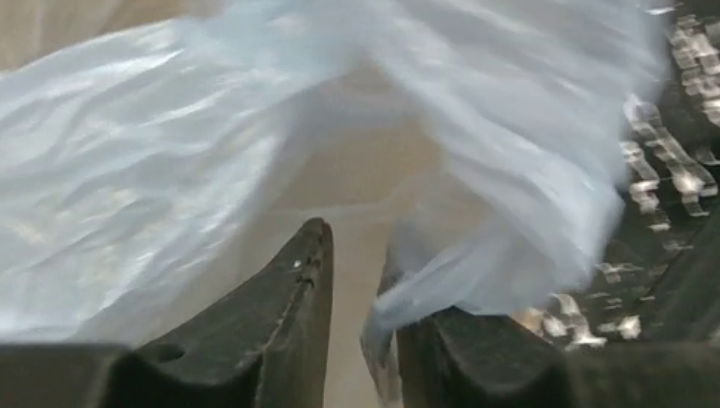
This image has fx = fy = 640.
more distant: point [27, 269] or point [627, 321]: point [627, 321]
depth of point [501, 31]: 11cm
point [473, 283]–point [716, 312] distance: 46cm
